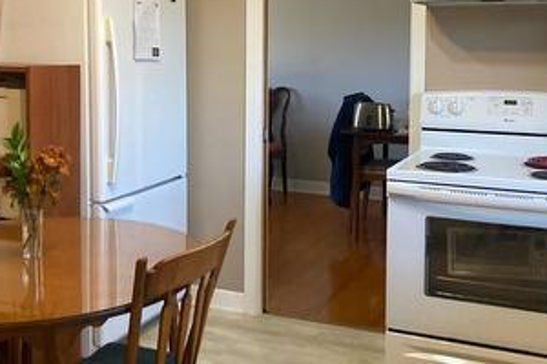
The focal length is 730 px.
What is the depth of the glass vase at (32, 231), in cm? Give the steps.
Edges: (32, 207), (32, 260)
Physical size: about 15.1 cm
Apparent size = 260 - 207 = 53 px
Depth = focal length * physical size / apparent size = 730 * 15.1 / 53 = 208.0 cm
